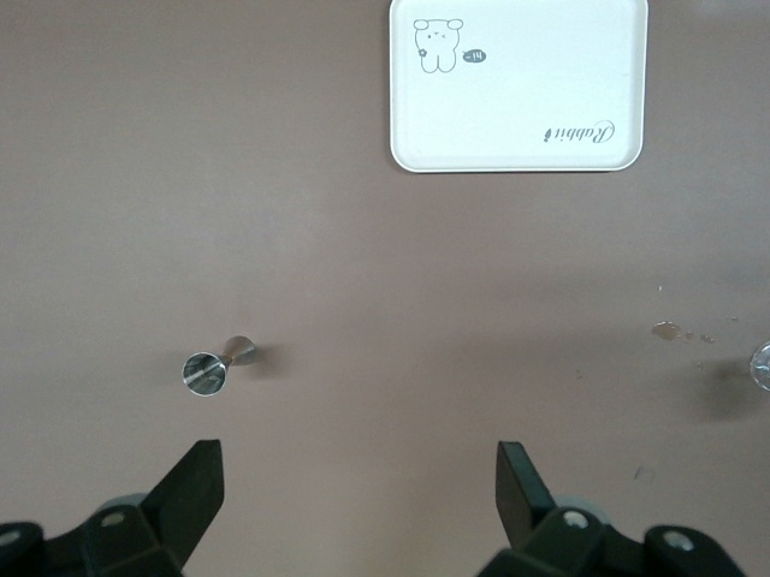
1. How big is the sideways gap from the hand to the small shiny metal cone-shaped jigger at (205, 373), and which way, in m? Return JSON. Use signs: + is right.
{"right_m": -0.189}
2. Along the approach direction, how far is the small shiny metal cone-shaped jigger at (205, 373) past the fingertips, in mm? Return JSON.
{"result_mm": 335}
